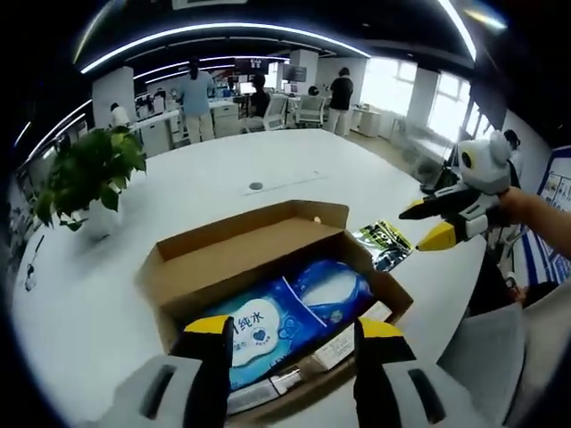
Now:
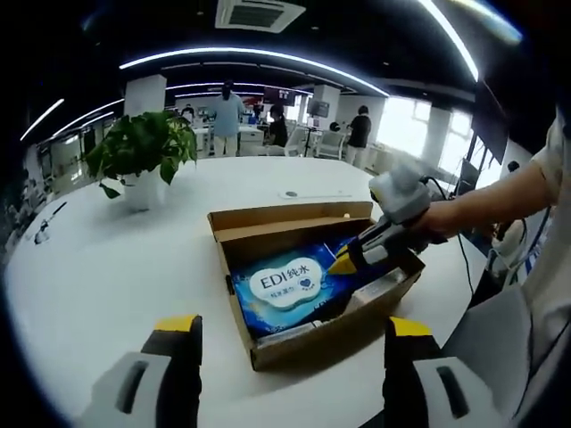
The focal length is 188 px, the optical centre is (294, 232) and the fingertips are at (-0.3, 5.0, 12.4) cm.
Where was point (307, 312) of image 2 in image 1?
[263, 370]
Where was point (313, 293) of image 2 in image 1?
[269, 348]
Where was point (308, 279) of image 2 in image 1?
[262, 330]
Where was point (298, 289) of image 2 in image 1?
[251, 344]
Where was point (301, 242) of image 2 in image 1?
[254, 279]
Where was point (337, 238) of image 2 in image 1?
[300, 267]
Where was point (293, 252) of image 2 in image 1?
[246, 294]
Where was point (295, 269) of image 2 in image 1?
[247, 318]
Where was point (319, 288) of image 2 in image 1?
[277, 339]
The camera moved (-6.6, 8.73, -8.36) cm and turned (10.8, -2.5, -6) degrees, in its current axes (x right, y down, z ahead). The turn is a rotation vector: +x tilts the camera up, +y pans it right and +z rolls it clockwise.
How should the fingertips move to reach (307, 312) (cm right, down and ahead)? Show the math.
In image 1: (263, 370)
Lens distortion: too large to triangulate
Depth ≈ 23.3 cm
Right of the camera ≈ 1.7 cm
Down from the camera ≈ 10.6 cm
From the fingertips = (right, down, depth) - fingertips = (1.7, 10.6, 23.3) - (-0.3, 5.0, 12.4) = (2.0, 5.6, 10.9) cm
Is that point where the fingertips would close? no
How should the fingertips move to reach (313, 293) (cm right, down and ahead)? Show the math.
In image 1: (269, 348)
Lens distortion: too large to triangulate
Depth ≈ 25.2 cm
Right of the camera ≈ 2.6 cm
Down from the camera ≈ 8.5 cm
From the fingertips = (right, down, depth) - fingertips = (2.6, 8.5, 25.2) - (-0.3, 5.0, 12.4) = (2.9, 3.5, 12.8) cm
Is that point where the fingertips would close? no
